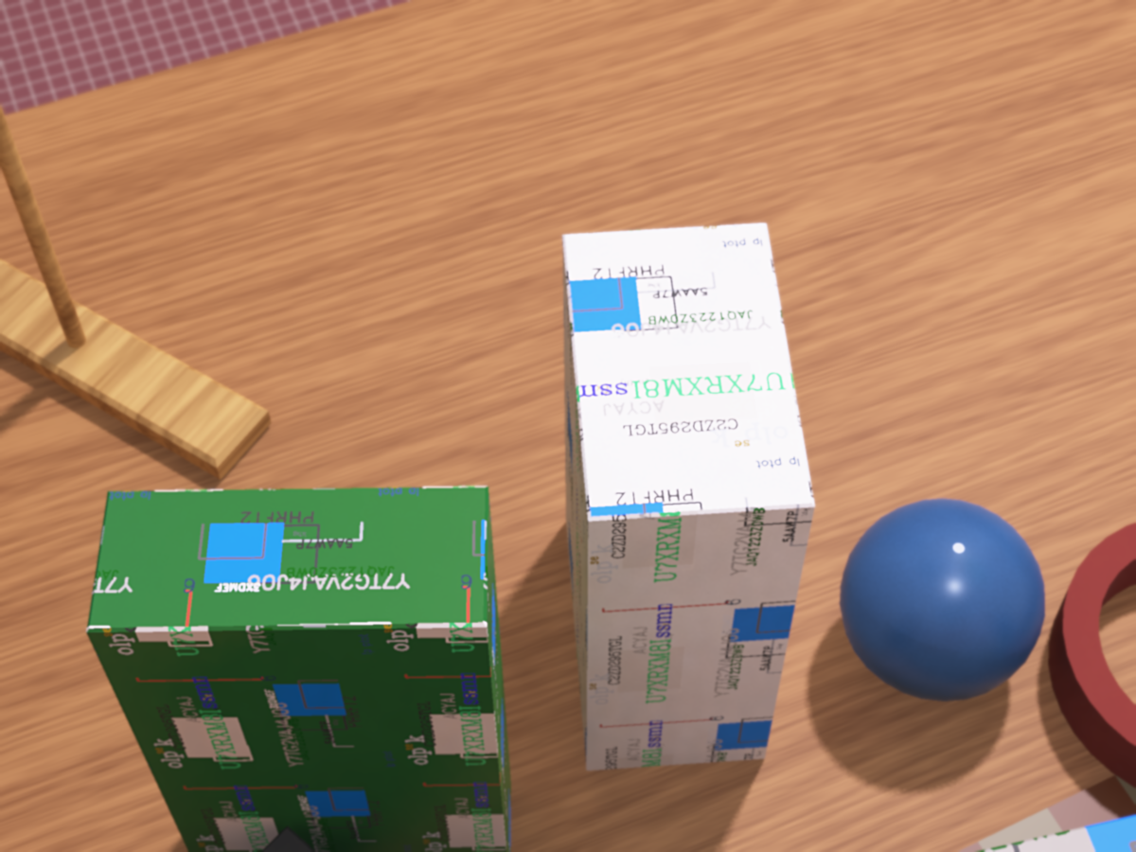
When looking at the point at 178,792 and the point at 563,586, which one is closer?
the point at 178,792

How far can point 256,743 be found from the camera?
492mm

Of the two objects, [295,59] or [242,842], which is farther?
[295,59]

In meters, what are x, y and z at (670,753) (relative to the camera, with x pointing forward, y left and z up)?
(0.607, -0.034, -0.107)

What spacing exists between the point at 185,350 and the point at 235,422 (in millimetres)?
50

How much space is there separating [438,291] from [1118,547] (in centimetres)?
27.4

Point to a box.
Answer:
[680, 491]

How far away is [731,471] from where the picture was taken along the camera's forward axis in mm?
491

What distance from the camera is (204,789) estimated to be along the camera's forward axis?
51.6cm

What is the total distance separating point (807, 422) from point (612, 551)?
0.214 meters

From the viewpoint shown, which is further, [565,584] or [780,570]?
[565,584]

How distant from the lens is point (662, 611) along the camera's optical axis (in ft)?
1.727

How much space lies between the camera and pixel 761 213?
29.58 inches

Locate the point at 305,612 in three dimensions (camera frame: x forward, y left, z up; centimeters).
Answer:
(44.1, 6.3, -4.4)

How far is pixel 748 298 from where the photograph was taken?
1.717 ft

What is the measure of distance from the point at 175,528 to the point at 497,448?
0.800ft

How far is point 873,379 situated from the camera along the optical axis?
2.311 feet

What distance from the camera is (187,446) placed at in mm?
675
